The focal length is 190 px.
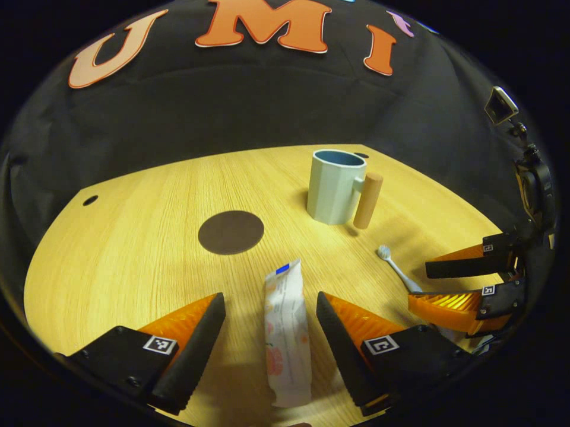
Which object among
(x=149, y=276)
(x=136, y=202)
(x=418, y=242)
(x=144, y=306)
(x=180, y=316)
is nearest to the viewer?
(x=180, y=316)

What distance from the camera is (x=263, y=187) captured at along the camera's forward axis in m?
0.357

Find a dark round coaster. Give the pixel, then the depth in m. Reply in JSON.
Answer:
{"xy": [231, 231], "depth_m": 0.256}

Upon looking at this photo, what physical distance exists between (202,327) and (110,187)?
1.771 feet

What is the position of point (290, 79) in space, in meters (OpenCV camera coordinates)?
(0.026, -0.418, 0.401)

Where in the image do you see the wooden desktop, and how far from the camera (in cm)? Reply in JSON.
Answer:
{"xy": [128, 260], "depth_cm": 19.5}

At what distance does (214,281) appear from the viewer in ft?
0.626

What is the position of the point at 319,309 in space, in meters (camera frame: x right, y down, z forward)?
(0.029, 0.086, 0.132)

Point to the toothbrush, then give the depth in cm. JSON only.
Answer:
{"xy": [396, 267], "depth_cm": 20.8}

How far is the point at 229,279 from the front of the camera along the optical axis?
19.5 centimetres

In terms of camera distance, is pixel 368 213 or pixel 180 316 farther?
pixel 368 213

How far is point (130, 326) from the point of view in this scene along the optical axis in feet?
0.390

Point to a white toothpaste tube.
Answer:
(287,332)

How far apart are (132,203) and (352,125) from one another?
71.3 centimetres

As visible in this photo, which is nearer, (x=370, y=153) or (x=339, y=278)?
(x=339, y=278)

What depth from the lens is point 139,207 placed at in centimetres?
29.7

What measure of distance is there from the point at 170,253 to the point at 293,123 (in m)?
0.508

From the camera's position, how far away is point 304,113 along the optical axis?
1.642 feet

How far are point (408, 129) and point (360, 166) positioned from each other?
58.6 cm

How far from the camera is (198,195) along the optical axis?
0.333 meters

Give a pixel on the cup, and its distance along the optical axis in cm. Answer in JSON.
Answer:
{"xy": [334, 185], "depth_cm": 23.1}

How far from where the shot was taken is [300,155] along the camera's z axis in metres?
0.508
